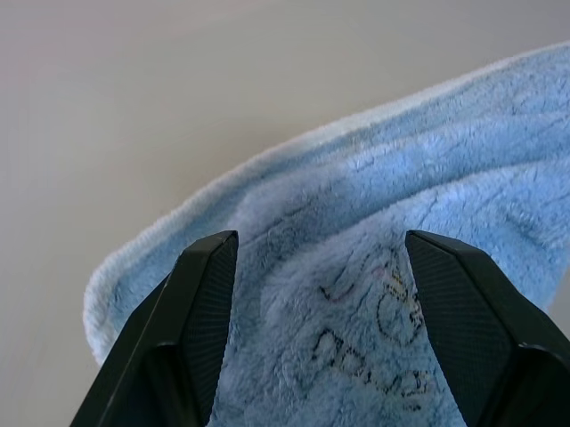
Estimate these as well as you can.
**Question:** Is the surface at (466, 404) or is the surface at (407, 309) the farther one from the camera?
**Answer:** The surface at (407, 309).

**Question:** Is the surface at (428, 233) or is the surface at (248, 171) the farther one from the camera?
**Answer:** The surface at (248, 171).

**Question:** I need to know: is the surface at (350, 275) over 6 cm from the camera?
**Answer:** Yes.

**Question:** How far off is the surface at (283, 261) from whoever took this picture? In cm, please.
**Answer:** Around 10.9 cm.

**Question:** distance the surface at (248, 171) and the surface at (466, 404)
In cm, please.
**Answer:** Around 9.1 cm.

